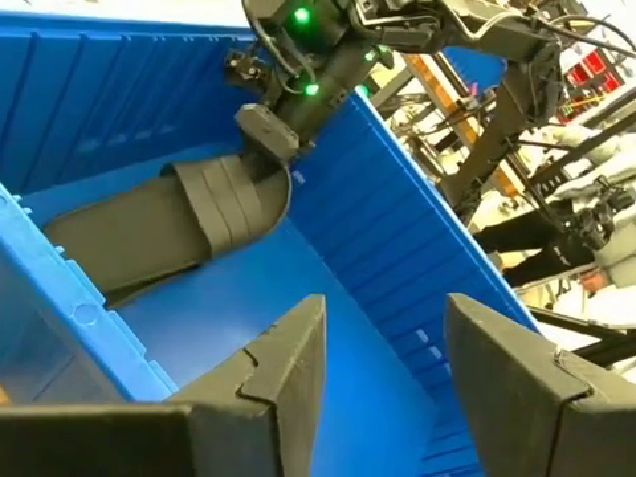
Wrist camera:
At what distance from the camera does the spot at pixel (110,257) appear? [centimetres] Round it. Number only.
37
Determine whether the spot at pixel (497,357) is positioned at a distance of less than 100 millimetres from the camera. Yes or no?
Yes
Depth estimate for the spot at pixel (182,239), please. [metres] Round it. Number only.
0.39
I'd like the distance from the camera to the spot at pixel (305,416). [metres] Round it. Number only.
0.08
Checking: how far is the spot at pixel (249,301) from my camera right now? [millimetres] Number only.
522
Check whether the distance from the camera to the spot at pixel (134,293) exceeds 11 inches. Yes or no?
Yes
